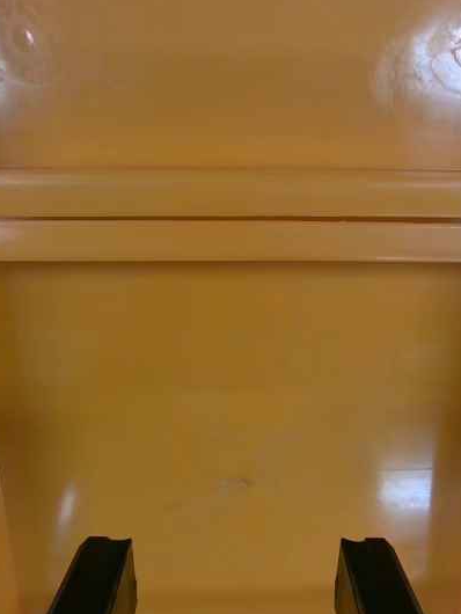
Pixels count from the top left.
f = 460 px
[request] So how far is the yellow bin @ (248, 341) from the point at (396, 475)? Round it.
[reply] Straight line: 13 centimetres.
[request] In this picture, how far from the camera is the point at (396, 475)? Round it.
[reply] That's 28 centimetres.
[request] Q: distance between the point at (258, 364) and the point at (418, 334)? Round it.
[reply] Approximately 9 centimetres.
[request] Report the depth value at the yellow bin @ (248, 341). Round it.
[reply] I'd estimate 25 centimetres.
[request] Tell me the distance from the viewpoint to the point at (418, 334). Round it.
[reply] It's 26 centimetres away.
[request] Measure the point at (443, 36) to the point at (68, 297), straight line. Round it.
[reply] roughly 22 centimetres
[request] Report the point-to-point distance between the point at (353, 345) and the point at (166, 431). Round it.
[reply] My estimate is 12 centimetres.
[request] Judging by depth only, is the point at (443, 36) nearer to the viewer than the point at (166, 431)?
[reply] Yes.
